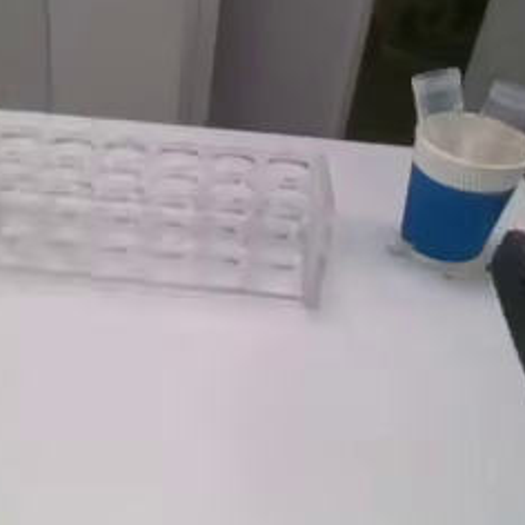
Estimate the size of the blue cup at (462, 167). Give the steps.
Real size ≈ 10.3 cm
Endpoints: (419, 254), (487, 119)
Size in the image = √((487 - 419)² + (254 - 119)²) = 151 px
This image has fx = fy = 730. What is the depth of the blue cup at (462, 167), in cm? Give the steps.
Distance = focal length · real size / size in the image = 730 · 10.3 / 151 = 49.8 cm
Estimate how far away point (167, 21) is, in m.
1.149
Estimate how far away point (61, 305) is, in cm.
46.6
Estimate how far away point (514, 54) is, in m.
1.512
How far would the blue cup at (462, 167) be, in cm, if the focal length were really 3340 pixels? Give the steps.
Distance = focal length · real size / size in the image = 3340 · 10.3 / 151 = 227.8 cm
